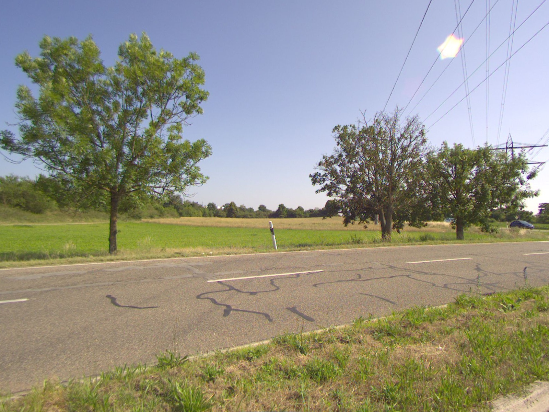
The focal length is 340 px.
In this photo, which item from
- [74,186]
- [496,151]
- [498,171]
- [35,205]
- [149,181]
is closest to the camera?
[74,186]

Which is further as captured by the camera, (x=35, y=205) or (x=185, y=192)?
(x=35, y=205)

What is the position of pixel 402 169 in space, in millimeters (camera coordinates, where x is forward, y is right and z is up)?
(17783, 6709, 1829)

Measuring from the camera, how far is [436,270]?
27.5 ft

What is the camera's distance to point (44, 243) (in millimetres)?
16647

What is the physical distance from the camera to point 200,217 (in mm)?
70858

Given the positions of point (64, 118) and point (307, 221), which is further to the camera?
point (307, 221)

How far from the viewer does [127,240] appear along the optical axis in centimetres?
2030

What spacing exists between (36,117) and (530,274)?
13.1 m

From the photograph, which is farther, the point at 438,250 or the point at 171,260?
the point at 438,250

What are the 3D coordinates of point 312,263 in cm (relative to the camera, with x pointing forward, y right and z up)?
(890, 99, -146)

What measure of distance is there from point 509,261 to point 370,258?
406 cm

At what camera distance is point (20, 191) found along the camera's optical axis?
54014 millimetres

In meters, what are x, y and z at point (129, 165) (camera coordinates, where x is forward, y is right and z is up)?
(12.81, -5.50, 1.48)

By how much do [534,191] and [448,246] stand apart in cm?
1156

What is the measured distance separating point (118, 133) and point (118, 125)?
2.06m

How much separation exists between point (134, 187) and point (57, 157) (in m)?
2.54

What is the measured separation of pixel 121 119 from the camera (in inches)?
431

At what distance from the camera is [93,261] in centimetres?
864

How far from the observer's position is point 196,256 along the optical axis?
9.80 meters

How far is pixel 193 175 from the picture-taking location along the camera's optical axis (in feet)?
39.9

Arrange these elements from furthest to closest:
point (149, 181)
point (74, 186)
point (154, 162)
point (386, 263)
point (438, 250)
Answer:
point (154, 162), point (438, 250), point (149, 181), point (74, 186), point (386, 263)

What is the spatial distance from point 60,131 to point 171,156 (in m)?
3.44
